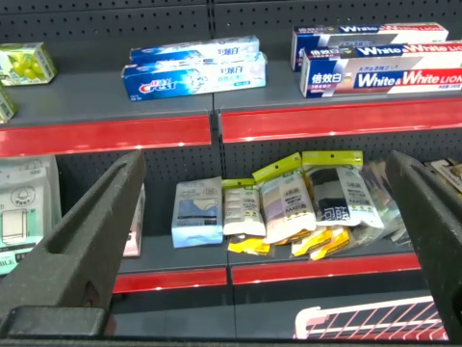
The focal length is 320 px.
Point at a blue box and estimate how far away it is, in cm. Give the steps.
Location: (168, 78)
Edges: (124, 84), (265, 67)
Size in pixels = √((265 − 124)² + (84 − 67)²) = 142 px
Real size ≈ 19.4 cm
Depth = focal length × real size / size in pixels = 320 × 19.4 / 142 = 43.7 cm
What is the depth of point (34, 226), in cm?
72.7
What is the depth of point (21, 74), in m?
0.481
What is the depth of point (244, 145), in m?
0.842
